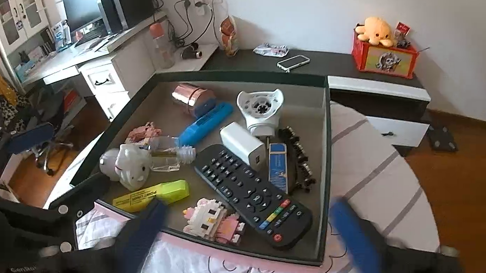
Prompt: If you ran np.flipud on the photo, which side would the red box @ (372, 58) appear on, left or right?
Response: Right.

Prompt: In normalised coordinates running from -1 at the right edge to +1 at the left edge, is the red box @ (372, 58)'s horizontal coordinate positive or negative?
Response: Negative.

